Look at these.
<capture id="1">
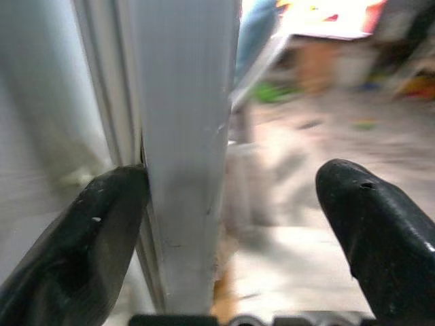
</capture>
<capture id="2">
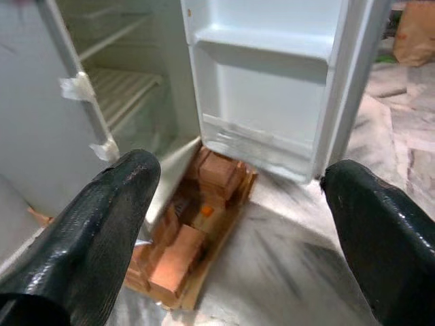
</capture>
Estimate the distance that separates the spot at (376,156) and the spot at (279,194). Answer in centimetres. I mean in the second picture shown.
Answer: Around 49.3 centimetres
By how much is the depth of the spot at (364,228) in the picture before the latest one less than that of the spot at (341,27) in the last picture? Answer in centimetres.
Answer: 37.4 centimetres
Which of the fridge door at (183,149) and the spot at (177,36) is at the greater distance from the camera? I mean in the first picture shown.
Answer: The fridge door at (183,149)
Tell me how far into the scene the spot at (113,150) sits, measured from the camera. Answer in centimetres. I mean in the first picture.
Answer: Around 10.4 centimetres
